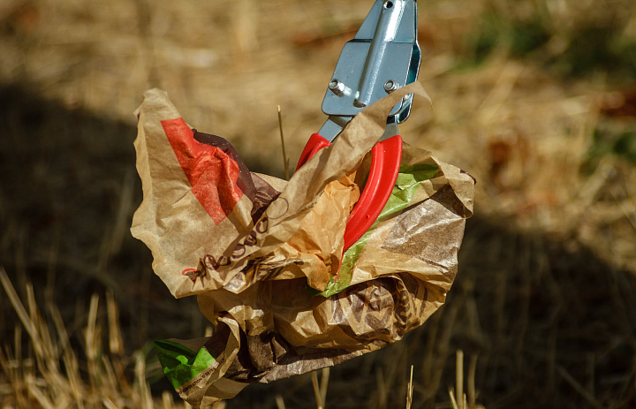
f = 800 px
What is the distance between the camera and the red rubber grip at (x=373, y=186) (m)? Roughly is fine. 0.43m
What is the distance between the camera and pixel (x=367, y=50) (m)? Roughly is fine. 0.47m
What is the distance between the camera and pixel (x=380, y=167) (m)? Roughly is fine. 0.43m
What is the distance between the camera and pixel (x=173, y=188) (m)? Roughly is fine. 0.42m
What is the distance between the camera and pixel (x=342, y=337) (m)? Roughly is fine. 0.44m
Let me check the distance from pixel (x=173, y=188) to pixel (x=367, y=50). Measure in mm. 139mm
